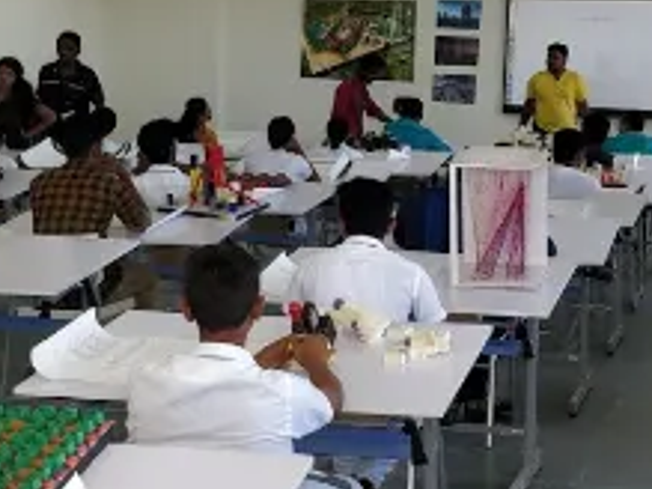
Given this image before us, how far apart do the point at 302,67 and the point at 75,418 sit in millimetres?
11764

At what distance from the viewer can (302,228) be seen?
802 cm

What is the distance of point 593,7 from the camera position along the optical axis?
1360cm

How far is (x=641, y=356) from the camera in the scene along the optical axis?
7313 mm

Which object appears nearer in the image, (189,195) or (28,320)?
(28,320)

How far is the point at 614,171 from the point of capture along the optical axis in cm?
863

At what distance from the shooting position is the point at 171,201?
706 cm

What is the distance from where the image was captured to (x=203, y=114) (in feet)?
29.2

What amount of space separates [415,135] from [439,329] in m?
7.04

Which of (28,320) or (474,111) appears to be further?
(474,111)

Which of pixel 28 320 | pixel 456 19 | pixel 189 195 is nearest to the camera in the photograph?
pixel 28 320

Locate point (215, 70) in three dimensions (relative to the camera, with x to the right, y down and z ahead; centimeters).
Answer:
(-97, -154, 1464)

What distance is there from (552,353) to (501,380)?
791 millimetres

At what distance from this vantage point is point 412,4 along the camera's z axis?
1405 cm

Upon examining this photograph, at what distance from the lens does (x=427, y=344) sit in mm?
3975

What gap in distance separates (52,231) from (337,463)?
2.62 meters

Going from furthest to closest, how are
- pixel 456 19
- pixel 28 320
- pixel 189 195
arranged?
pixel 456 19 > pixel 189 195 > pixel 28 320

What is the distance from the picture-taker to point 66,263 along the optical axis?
211 inches

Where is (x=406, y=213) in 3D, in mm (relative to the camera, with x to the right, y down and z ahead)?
(313, -121, 6414)

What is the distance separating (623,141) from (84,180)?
4829 millimetres

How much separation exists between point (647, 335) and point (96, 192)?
2906 mm

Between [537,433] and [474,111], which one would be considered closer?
[537,433]

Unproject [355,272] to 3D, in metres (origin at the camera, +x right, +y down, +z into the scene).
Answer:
(0.08, 0.08, 4.48)
